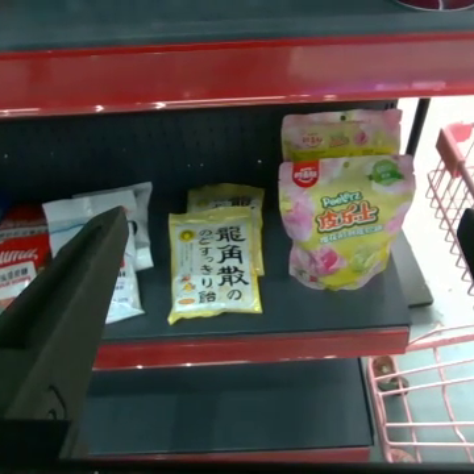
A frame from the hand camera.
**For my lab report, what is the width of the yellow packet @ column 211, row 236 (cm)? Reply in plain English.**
The yellow packet @ column 211, row 236: about 12.3 cm.

